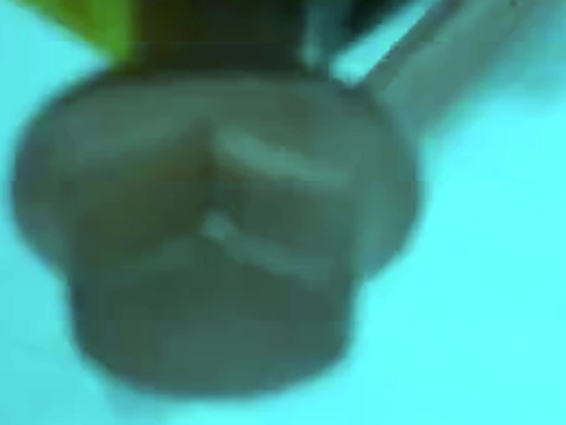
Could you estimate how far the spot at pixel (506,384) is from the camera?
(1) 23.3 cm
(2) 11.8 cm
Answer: (1) 23.3 cm
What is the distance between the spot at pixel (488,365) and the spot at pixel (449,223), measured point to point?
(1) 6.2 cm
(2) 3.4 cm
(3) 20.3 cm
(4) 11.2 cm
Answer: (2) 3.4 cm
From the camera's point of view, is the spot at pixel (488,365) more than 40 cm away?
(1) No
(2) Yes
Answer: (1) No
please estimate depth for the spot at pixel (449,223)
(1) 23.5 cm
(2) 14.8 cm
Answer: (1) 23.5 cm
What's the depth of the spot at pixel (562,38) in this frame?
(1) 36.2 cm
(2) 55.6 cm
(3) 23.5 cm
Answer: (3) 23.5 cm
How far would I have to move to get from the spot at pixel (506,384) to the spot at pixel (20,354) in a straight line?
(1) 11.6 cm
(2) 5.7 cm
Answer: (1) 11.6 cm
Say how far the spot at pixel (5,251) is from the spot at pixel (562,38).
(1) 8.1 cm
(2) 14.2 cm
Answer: (2) 14.2 cm
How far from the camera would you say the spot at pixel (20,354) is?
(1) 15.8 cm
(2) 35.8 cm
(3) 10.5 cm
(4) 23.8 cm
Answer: (4) 23.8 cm
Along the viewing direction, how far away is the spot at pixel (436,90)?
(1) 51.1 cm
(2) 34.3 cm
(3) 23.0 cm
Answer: (3) 23.0 cm
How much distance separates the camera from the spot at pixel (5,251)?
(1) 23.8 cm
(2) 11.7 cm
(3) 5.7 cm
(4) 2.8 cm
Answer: (1) 23.8 cm
